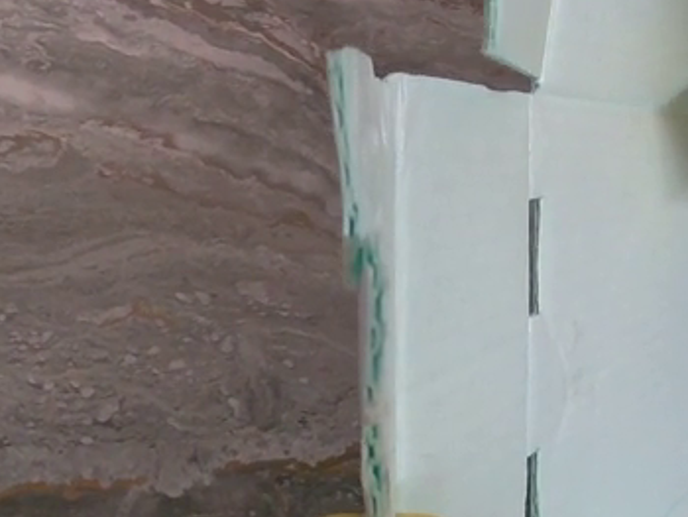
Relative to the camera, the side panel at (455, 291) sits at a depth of 11.1 centimetres.
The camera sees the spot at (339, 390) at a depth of 22.4 centimetres.
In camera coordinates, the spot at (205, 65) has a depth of 29.1 centimetres.
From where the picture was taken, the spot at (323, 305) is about 24.0 centimetres away.
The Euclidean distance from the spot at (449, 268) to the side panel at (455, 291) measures 0.4 centimetres.
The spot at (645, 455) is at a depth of 17.2 centimetres.
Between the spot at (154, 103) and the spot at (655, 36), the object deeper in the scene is the spot at (154, 103).
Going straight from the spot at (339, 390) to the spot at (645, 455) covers 8.7 centimetres.
